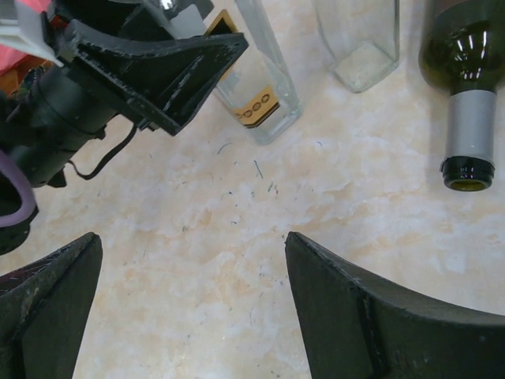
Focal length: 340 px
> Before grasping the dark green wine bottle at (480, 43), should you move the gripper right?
yes
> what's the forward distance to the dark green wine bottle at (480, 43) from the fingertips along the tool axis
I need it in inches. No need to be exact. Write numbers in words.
six inches
